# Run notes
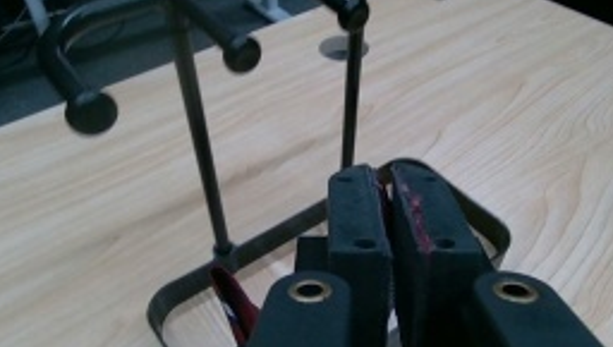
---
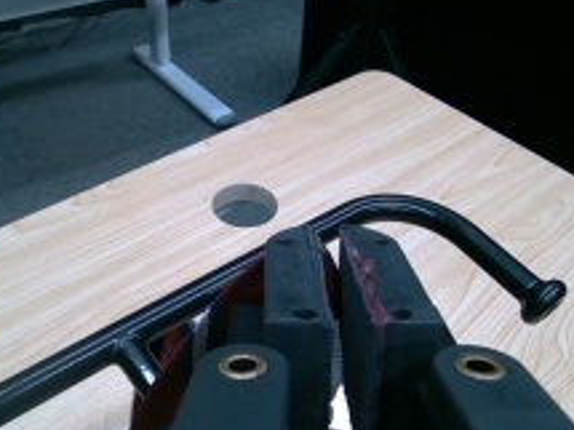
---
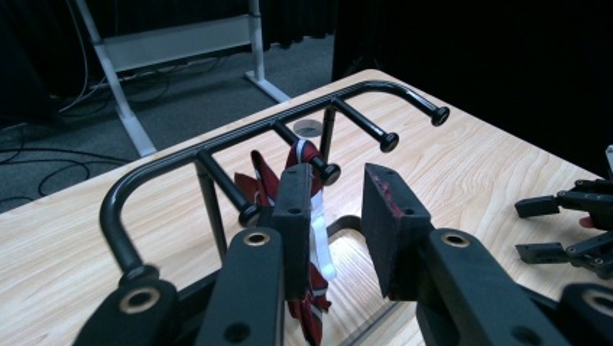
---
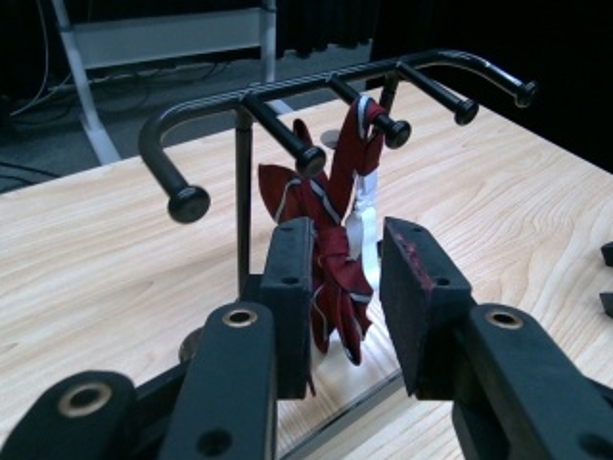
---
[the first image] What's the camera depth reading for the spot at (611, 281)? 12.2 in
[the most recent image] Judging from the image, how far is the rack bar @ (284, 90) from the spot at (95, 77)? 79.3 in
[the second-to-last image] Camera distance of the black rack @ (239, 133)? 6.6 in
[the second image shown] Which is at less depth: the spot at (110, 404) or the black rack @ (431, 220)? the black rack @ (431, 220)
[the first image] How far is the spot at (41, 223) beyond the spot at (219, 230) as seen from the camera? 3.0 in
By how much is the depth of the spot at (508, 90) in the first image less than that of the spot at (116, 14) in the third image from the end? 63.0 in
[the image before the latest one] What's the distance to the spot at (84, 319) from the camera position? 10.8 in
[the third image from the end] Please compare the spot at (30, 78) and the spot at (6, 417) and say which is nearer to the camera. the spot at (6, 417)
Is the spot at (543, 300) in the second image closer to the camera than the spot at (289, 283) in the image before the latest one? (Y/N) N
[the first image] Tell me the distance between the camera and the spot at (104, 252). 13.5 in
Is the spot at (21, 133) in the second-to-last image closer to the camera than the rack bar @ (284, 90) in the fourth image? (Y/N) N
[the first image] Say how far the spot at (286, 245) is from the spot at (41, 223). 6.8 in
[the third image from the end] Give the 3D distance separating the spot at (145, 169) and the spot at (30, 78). 57.5 in
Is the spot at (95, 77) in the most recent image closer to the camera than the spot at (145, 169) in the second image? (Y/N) N
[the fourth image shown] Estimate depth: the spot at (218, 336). 2.5 in
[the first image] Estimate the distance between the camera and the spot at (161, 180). 15.3 in
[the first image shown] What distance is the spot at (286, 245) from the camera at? 12.9 in
